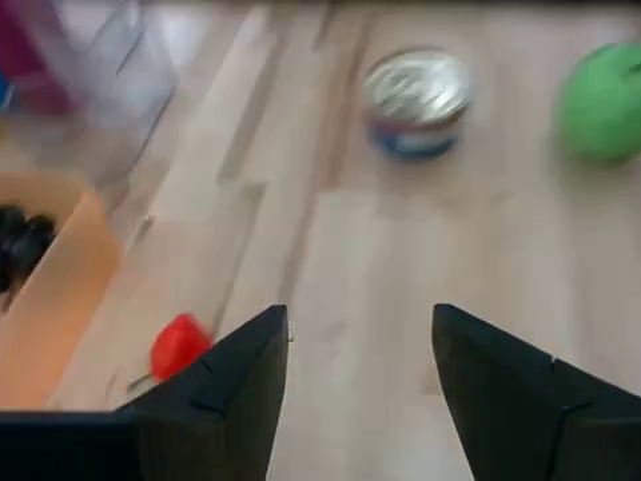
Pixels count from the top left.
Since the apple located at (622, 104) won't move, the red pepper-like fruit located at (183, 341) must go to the right in the image to meet it.
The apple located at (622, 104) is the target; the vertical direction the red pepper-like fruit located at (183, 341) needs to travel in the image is up.
